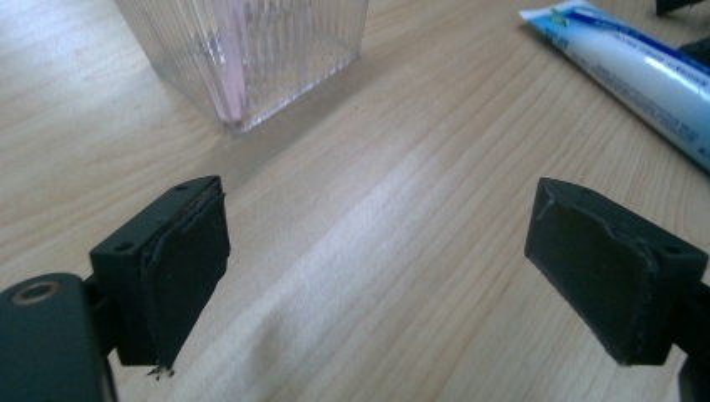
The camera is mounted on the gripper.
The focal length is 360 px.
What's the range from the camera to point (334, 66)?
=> The camera is 212 millimeters from point (334, 66).
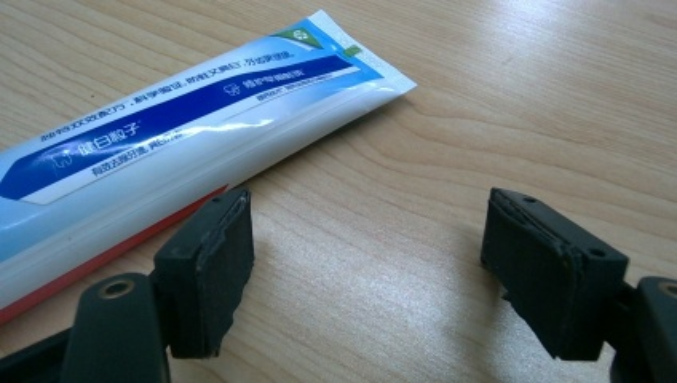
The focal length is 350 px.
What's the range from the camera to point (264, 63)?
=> The camera is 119 millimeters from point (264, 63).
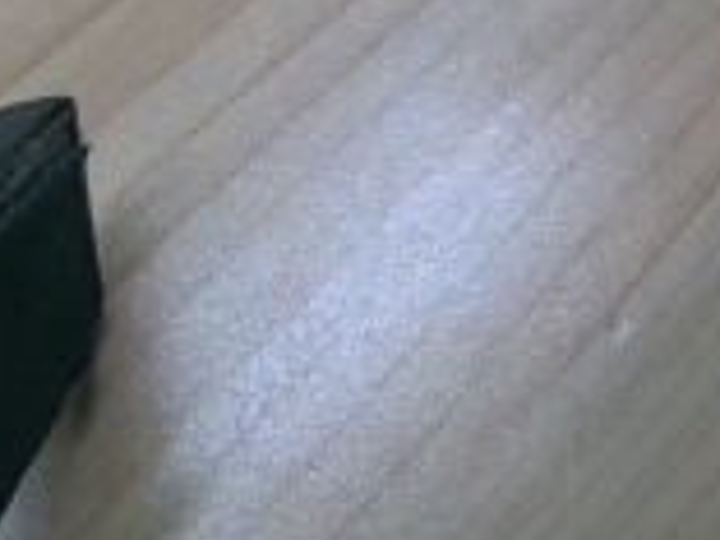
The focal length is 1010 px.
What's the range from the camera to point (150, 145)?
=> The camera is 112 millimeters from point (150, 145).
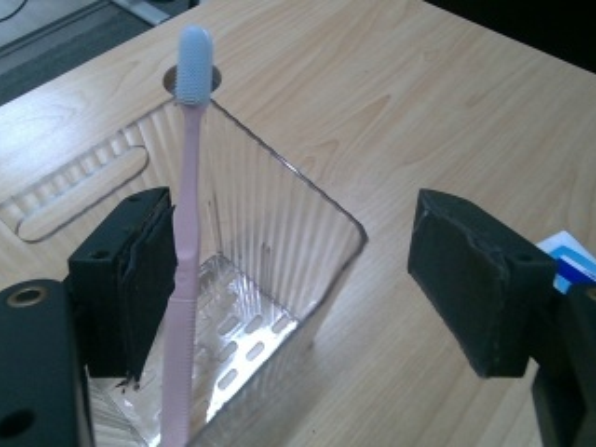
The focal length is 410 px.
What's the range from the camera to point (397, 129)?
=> The camera is 316 millimeters from point (397, 129).
